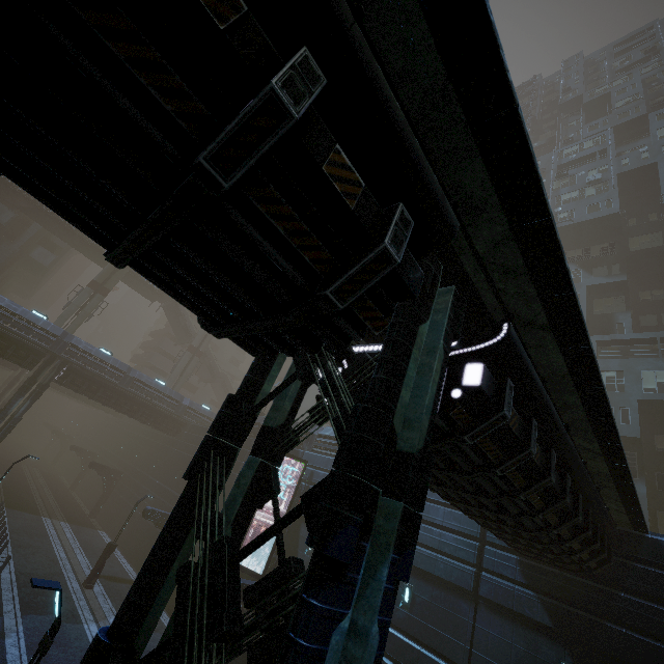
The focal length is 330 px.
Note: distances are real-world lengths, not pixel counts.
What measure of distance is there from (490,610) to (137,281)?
49.8 meters

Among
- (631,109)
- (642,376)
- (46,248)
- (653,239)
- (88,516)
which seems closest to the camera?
(642,376)

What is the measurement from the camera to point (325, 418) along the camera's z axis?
17.6 ft

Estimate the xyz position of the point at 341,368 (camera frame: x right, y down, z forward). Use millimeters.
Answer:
(184, 688, 6203)

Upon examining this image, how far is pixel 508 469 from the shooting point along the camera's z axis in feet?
17.7

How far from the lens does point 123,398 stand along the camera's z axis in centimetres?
3186

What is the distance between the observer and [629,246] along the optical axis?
3212 cm

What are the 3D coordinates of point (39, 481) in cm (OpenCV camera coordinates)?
(-3648, 1873, 4147)

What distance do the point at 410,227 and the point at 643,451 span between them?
33.1 metres

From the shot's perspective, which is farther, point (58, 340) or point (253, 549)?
point (58, 340)

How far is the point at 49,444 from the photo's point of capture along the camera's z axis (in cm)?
6519

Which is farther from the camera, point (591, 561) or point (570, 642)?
point (570, 642)

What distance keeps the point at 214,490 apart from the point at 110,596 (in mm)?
25264

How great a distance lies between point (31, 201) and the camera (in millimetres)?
38000

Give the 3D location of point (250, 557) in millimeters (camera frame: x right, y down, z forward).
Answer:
(-4914, 13615, 20031)

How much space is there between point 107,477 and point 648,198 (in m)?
64.3

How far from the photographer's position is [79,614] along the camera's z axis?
57.5 feet

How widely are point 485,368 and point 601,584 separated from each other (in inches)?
484

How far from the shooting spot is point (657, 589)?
10055 millimetres

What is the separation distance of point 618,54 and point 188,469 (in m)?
80.3

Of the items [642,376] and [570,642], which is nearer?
[570,642]

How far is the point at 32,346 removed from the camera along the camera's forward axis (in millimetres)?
29047

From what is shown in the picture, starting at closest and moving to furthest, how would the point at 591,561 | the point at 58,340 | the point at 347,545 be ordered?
the point at 347,545
the point at 591,561
the point at 58,340
